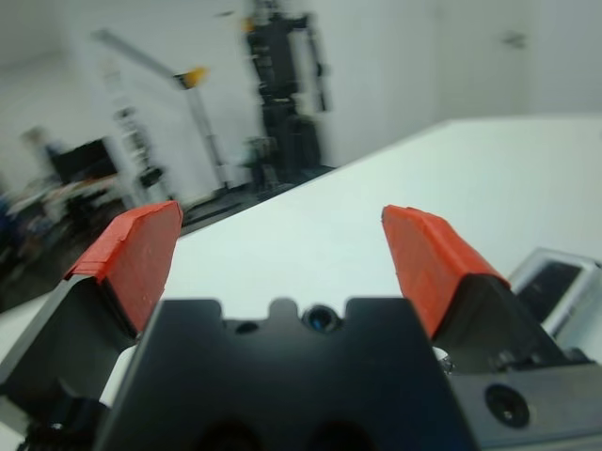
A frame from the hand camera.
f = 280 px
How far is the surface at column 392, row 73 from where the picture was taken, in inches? Around 89.6 in.
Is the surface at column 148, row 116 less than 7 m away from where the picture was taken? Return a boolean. True
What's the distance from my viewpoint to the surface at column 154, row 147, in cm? Around 299.6 cm.
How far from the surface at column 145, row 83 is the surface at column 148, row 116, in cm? Around 30.3 cm.
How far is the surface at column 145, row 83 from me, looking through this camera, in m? Around 2.791 m.
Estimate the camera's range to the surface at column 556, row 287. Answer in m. Around 0.216 m.
